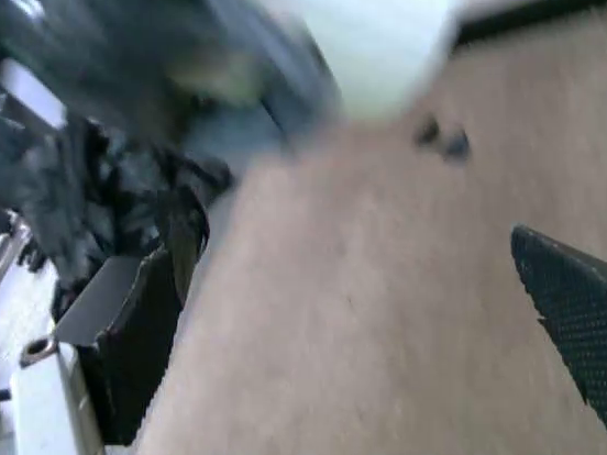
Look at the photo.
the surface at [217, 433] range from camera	60.5 centimeters
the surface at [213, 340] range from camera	71.3 centimeters
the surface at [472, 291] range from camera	44.3 centimeters
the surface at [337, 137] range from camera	74.9 centimeters
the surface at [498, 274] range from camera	43.2 centimeters
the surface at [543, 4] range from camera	49.4 centimeters
